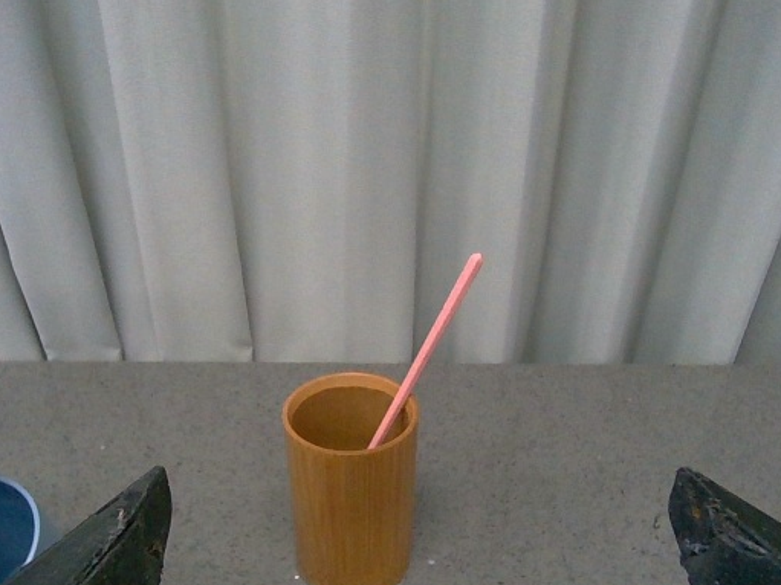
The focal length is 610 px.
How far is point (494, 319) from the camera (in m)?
0.634
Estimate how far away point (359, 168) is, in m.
0.540
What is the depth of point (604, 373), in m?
0.633
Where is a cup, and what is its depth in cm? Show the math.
Location: (352, 491)
Edges: (291, 487), (413, 487)
Apparent span = 413 - 291 = 122 px
Real span ≈ 7.5 cm
Distance from the camera = focal length × real span / apparent span = 610 × 7.5 / 122 = 37.5 cm
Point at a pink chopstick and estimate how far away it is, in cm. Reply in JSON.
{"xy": [471, 269], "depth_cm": 35.3}
